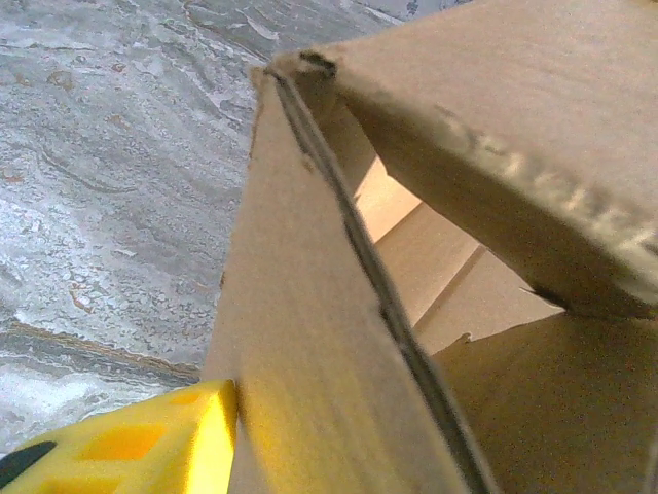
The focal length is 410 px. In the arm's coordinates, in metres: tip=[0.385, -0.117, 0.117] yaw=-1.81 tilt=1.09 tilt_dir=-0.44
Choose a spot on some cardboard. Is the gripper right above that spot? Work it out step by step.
Cardboard: pixel (510, 129)
Going straight down, the gripper lands at: (257, 455)
Error right in the image ≈ 0.003 m
Error up in the image ≈ 0.023 m
Image right, in the arm's axes = (cos(yaw), sin(yaw)) = (cos(-1.81), sin(-1.81)) = (-0.237, -0.972)
Image up, in the arm's axes = (-sin(yaw), cos(yaw)) = (0.972, -0.237)
Move = error right × image right + error up × image up = 0.003 × (-0.237, -0.972) + 0.023 × (0.972, -0.237) = (0.022, -0.008) m
Target = tip + move = (0.385, -0.117) + (0.022, -0.008) = (0.407, -0.125) m
Length of the move = √(0.022² + (-0.008)²) = 0.023 m
Lined up (within 0.02 m)? 0.023 ≥ 0.02, so no
